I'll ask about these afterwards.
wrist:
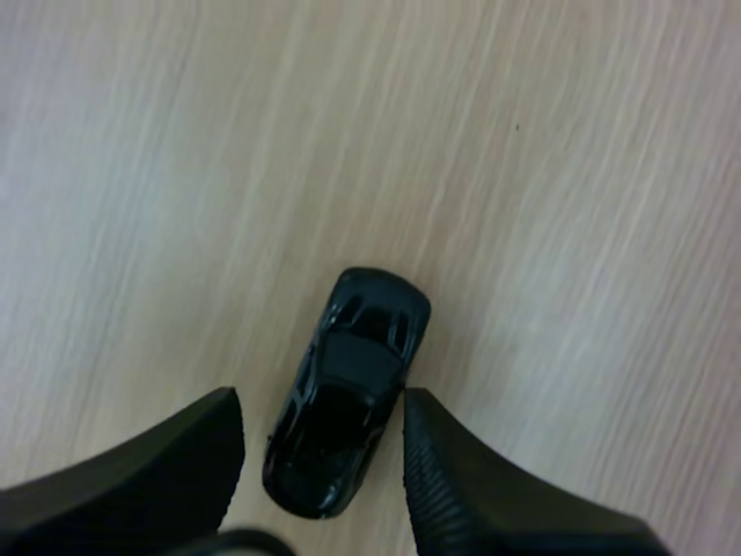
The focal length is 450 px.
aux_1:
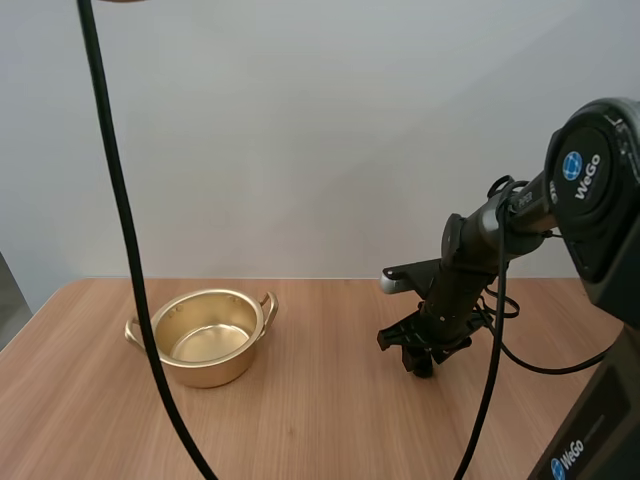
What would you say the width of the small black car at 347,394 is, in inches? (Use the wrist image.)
Width-wise, the small black car at 347,394 comes in at 1.1 in.
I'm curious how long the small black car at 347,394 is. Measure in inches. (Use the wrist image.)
The real-world length of the small black car at 347,394 comes to approximately 2.9 in.
